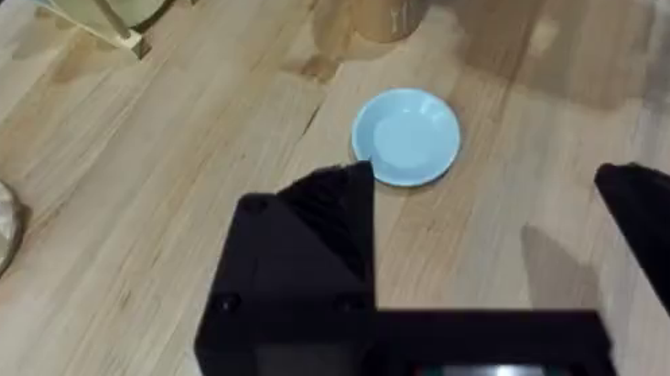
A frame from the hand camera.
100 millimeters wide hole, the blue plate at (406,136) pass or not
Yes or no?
yes

